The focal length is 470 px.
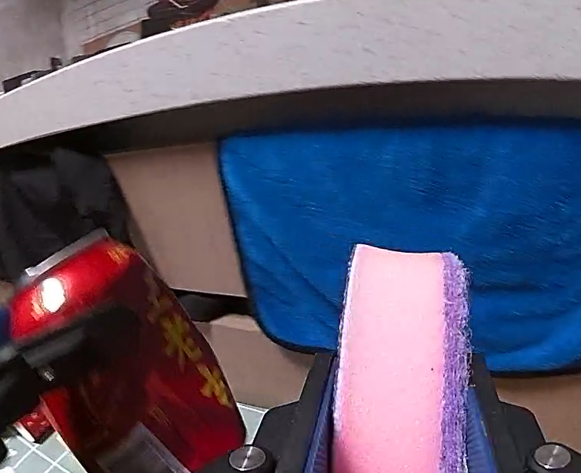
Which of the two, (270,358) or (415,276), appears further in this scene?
(270,358)

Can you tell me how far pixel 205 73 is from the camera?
29.0 cm

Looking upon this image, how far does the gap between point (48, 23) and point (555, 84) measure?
131.4 cm

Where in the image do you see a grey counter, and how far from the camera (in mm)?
[400,45], 230 mm

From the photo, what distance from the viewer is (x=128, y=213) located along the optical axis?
1.347 ft

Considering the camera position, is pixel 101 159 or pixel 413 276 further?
pixel 101 159

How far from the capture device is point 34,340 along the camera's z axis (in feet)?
0.431

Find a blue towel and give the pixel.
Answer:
(502, 247)

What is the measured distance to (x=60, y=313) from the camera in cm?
14.9

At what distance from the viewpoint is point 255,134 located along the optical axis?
0.314 meters

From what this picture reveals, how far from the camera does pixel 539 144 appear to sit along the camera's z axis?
22.9cm

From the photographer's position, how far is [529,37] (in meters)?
0.197

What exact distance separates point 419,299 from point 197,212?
0.929ft

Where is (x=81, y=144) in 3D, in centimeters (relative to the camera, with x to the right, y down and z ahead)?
(-19.9, -8.4, 40.9)

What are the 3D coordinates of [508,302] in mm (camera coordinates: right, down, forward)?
(135, 42, 272)

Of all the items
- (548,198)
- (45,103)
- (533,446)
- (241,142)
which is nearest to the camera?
(533,446)

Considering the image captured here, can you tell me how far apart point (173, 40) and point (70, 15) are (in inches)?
43.57

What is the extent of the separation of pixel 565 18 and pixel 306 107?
0.534 feet

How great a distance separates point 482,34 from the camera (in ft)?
0.683
